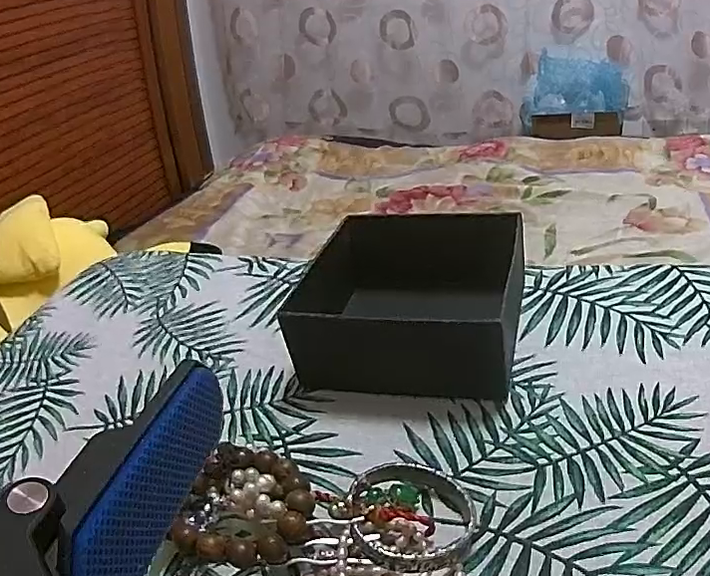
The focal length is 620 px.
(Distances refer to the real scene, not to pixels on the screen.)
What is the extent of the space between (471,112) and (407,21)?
414 millimetres

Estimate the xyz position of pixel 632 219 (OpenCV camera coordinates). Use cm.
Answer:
(52.6, -12.3, 108.1)

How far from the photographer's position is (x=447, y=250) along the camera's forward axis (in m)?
0.43

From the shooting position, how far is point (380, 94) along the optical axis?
2.25 meters

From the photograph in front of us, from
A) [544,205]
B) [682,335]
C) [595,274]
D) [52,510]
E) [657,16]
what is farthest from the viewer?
[657,16]

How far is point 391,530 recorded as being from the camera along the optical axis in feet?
0.87

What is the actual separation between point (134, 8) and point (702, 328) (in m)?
1.42

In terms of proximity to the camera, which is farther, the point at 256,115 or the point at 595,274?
the point at 256,115

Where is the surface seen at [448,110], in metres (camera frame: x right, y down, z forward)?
(0.339, -0.659, 2.197)

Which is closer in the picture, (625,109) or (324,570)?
(324,570)

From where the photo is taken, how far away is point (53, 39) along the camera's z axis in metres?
1.09

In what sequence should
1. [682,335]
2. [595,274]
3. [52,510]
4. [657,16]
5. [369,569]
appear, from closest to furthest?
[52,510], [369,569], [682,335], [595,274], [657,16]

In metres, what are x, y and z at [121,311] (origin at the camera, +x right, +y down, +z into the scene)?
(-0.200, 0.025, 0.498)

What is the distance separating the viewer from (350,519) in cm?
27.0

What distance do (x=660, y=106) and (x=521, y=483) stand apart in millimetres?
2040

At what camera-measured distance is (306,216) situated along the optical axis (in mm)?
1336

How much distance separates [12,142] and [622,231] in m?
1.17

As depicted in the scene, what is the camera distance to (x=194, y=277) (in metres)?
0.53

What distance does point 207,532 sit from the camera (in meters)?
0.26

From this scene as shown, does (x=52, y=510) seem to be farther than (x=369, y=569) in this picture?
No

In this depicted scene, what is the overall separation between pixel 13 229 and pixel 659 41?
200.8 cm

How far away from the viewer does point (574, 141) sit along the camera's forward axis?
1459mm

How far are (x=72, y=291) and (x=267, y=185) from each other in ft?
3.12
